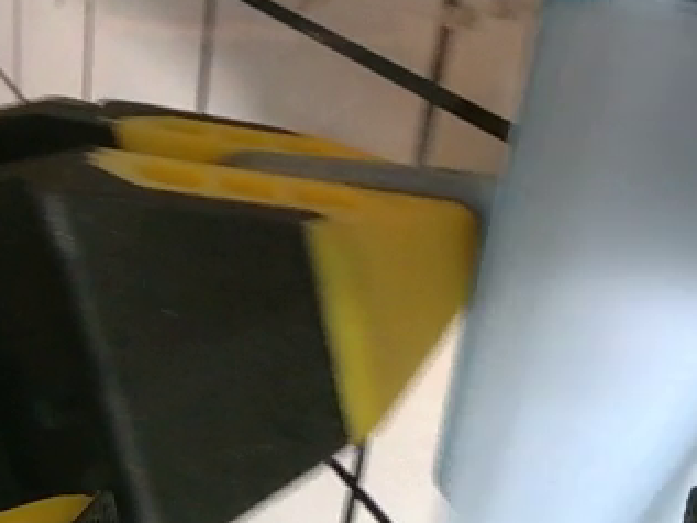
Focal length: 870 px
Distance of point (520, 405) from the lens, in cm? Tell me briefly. Around 14.9 cm.
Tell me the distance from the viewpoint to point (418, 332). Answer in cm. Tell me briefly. Looks like 13.7 cm.
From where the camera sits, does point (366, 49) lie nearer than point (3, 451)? No
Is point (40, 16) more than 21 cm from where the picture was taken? Yes
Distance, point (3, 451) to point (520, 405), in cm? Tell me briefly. Best guess: 8.2 cm.
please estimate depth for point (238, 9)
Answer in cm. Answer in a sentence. That's 23.0 cm.
